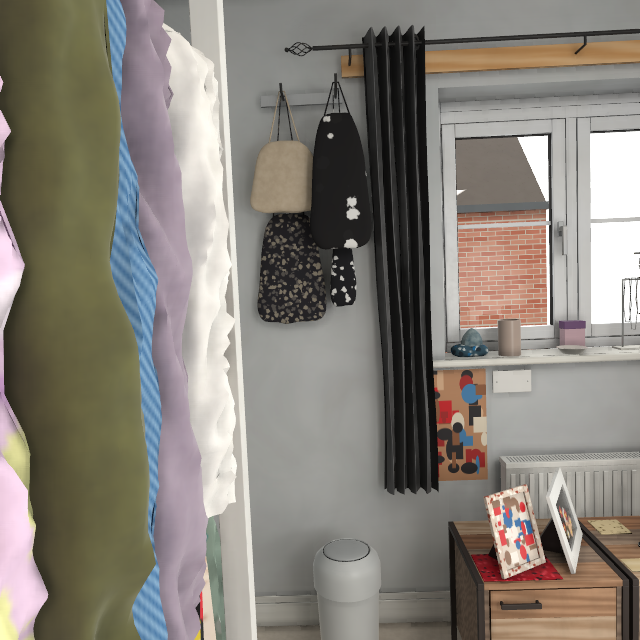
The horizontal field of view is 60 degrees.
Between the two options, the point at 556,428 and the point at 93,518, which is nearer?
the point at 93,518

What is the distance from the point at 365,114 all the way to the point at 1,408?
1.980 metres

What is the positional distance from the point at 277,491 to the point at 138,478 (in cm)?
196.4

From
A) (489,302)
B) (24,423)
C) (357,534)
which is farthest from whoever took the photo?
(489,302)

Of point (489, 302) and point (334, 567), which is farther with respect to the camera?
point (489, 302)

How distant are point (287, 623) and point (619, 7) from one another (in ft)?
8.572

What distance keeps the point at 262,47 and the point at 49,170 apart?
1.995m

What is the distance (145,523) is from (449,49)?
211.8cm

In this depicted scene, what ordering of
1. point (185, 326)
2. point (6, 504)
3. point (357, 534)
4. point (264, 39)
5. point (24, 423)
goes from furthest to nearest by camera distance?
point (357, 534) > point (264, 39) > point (185, 326) > point (24, 423) > point (6, 504)

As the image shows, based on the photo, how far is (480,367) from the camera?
211.3cm

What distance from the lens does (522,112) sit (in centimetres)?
220.4

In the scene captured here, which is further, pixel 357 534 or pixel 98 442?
pixel 357 534

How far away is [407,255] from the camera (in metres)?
1.959

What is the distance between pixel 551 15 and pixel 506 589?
1927mm

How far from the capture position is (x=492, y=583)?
1553 millimetres

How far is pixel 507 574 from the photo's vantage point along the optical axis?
156.6 centimetres

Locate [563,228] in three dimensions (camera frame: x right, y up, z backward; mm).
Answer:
(950, 357, -2179)

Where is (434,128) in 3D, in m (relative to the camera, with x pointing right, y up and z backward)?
(0.420, 0.703, -2.049)

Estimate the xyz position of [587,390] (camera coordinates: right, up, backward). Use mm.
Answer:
(1011, -267, -2111)

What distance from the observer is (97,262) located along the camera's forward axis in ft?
0.948

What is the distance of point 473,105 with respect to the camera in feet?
7.233

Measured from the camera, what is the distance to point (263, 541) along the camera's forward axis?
2184 mm

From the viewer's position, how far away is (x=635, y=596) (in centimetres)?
154.5
